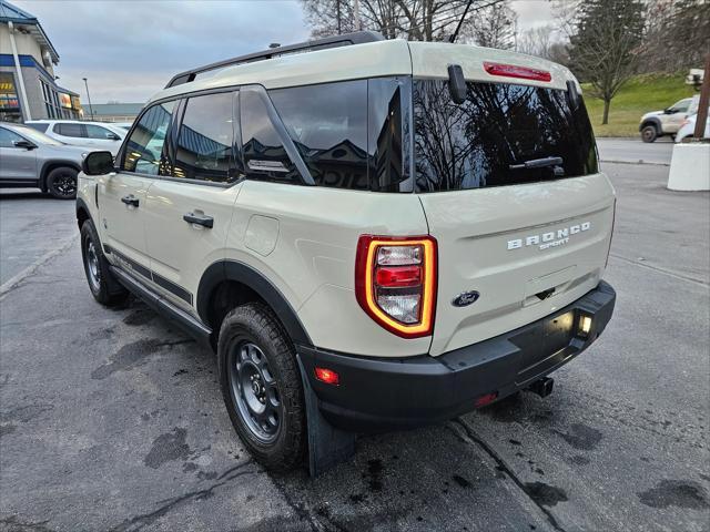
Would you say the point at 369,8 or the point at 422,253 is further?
the point at 369,8

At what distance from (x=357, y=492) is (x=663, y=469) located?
5.19ft

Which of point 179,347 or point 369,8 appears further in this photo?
point 369,8

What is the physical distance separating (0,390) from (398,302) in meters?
3.02

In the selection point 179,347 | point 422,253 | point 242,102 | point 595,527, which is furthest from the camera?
point 179,347

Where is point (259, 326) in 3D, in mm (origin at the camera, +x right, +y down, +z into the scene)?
(-449, 283, 2234)

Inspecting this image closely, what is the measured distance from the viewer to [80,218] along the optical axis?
4.86 m

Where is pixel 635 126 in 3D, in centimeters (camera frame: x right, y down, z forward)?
(2007, -997, 3422)

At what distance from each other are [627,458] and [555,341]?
814mm

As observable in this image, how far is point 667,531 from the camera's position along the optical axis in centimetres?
206

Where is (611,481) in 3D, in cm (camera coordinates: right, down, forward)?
(127, 107, 237)

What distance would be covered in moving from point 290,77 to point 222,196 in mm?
684

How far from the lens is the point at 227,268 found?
2.39 metres

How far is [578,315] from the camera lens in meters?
2.48

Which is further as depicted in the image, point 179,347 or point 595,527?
point 179,347

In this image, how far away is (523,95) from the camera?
2.25 m

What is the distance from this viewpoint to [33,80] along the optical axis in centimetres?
2695

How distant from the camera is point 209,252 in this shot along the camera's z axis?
2.55 metres

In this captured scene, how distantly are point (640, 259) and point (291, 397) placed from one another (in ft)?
18.6

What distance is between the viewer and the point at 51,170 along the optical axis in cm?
1163

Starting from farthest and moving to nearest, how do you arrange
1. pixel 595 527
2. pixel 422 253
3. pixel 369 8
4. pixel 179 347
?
1. pixel 369 8
2. pixel 179 347
3. pixel 595 527
4. pixel 422 253

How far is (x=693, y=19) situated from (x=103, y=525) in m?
25.1

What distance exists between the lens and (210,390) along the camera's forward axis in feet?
10.6
